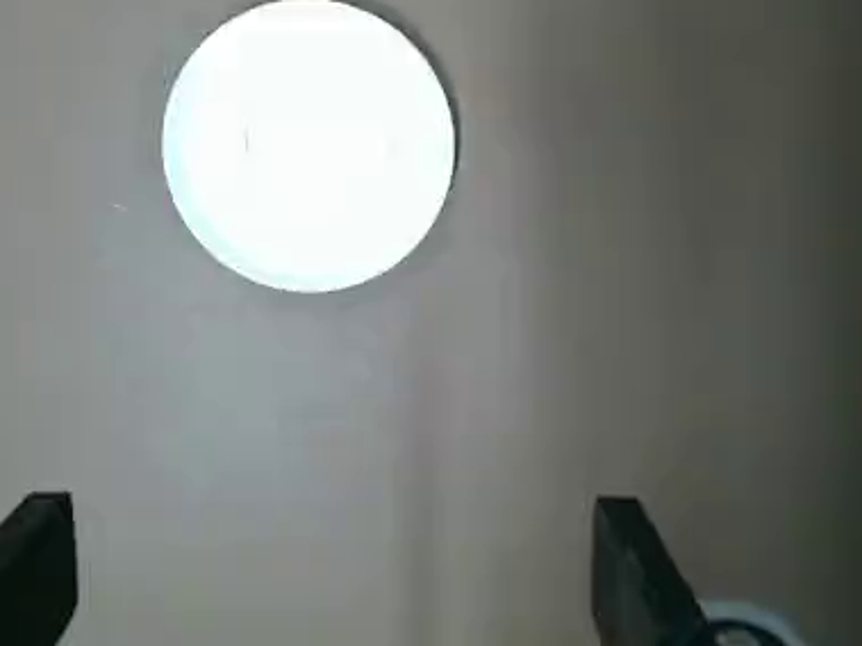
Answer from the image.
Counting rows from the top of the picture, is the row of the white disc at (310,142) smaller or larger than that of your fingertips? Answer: smaller
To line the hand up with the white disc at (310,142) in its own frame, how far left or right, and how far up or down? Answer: left 0.048m, then up 0.050m
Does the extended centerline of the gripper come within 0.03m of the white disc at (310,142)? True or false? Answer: false
